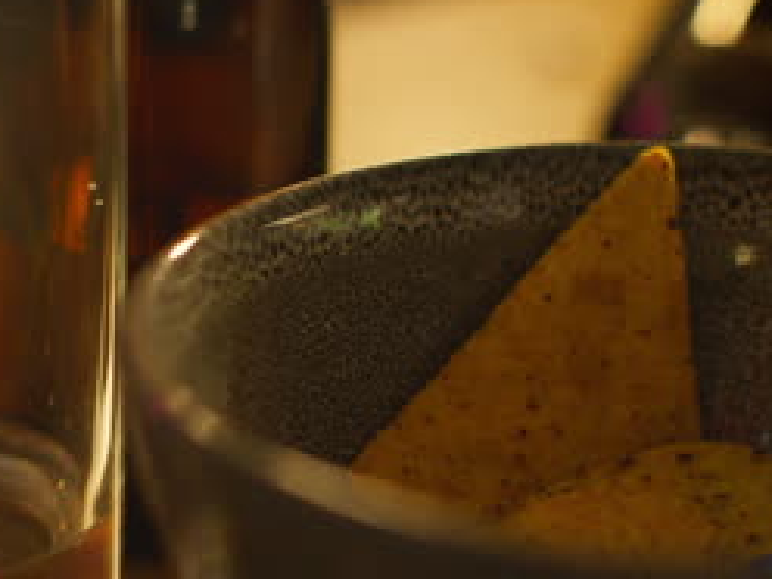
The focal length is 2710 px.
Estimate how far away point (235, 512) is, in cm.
27.8
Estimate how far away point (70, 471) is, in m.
0.390
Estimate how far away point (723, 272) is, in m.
0.351
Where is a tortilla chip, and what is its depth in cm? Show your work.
Pixel: (561, 362)
Opposite edges: (437, 496), (680, 235)
Apparent span = sqrt((680 - 437)**2 + (496 - 235)**2) = 357 px
Real span ~ 4.6 cm
Depth = focal length * real span / apparent span = 2710 * 4.6 / 357 = 34.9 cm
